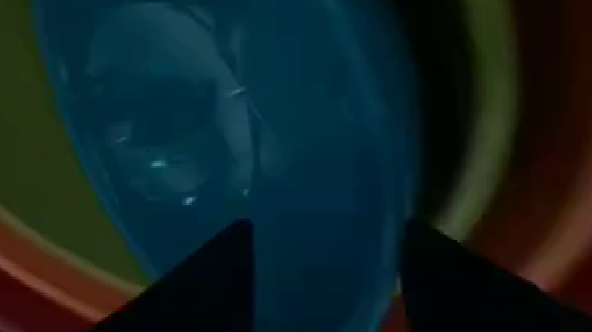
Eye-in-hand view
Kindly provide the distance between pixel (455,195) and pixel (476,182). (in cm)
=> 0.6 cm
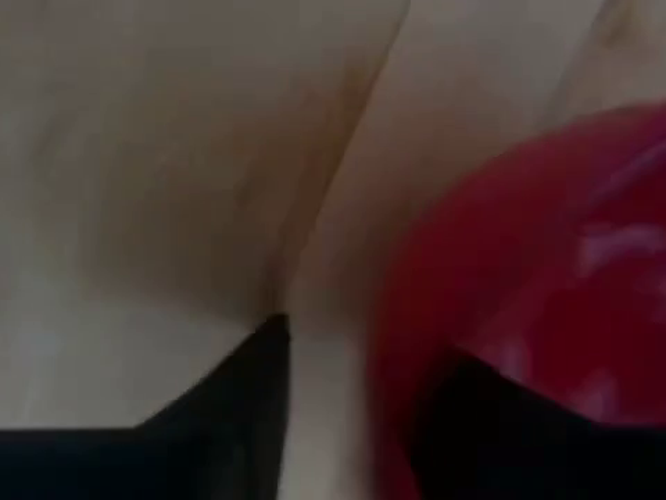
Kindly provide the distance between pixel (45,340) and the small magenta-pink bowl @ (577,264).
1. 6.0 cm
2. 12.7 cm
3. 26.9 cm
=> 2. 12.7 cm
